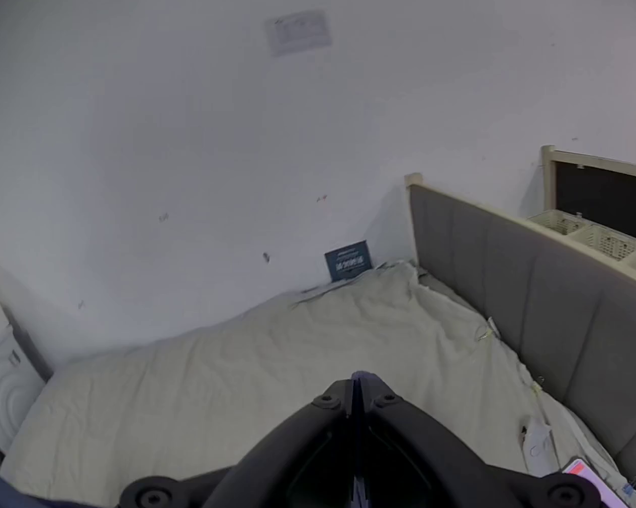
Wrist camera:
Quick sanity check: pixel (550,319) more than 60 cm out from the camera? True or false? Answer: False.
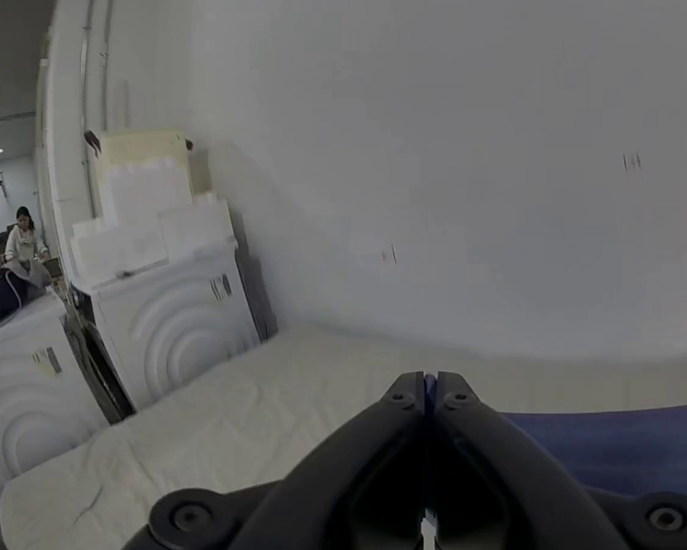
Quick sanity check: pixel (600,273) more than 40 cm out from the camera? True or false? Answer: True.
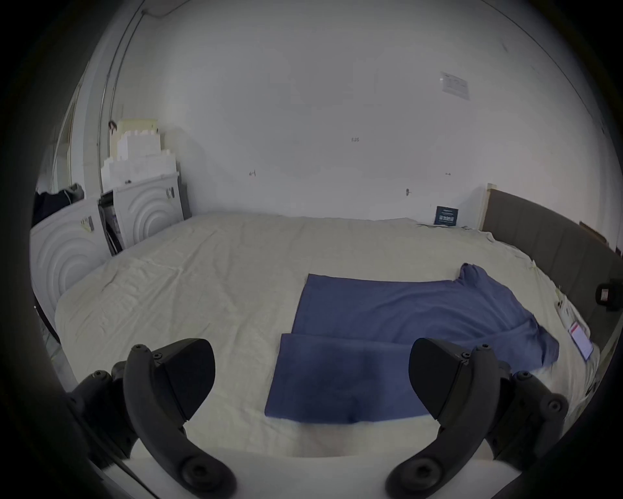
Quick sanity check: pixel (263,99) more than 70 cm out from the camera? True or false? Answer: True.
